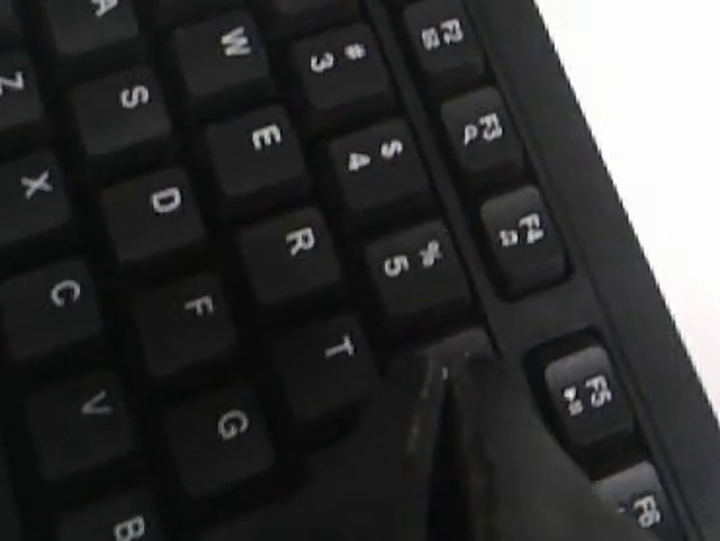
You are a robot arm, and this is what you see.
Estimate how far from the lens point [308, 318] is. Answer: around 0.161 metres
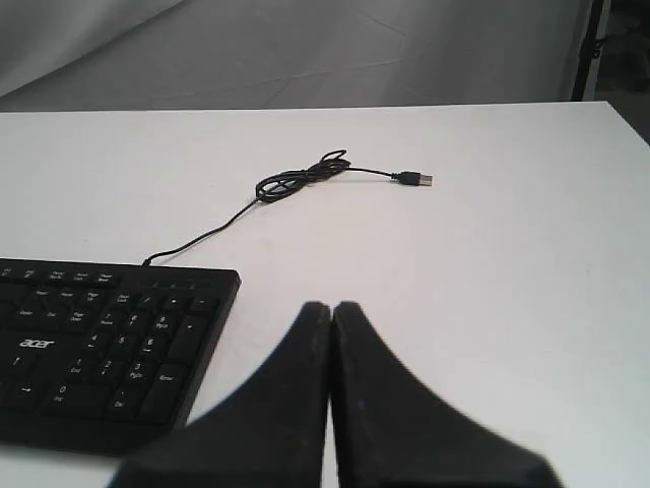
Estimate how far from the lens point [239, 239] is. Answer: around 0.451 metres
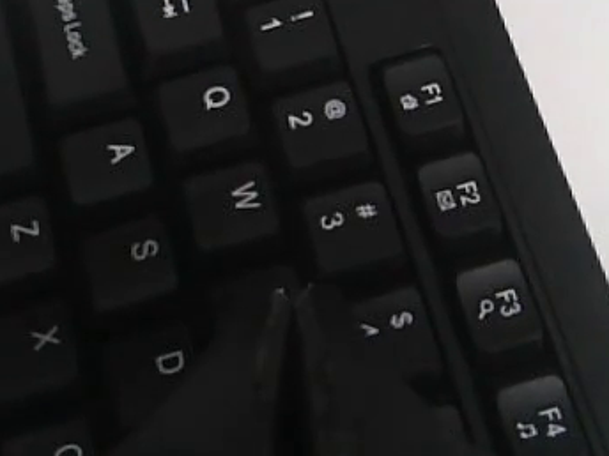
Estimate how far from the lens point [266, 223] is. Answer: around 0.151 metres
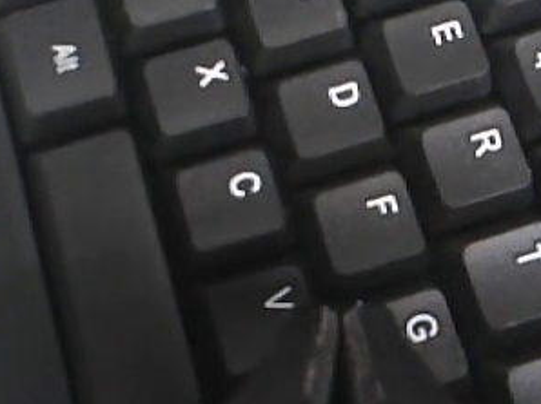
Estimate how far from the lens point [284, 48] is. Answer: around 0.143 metres
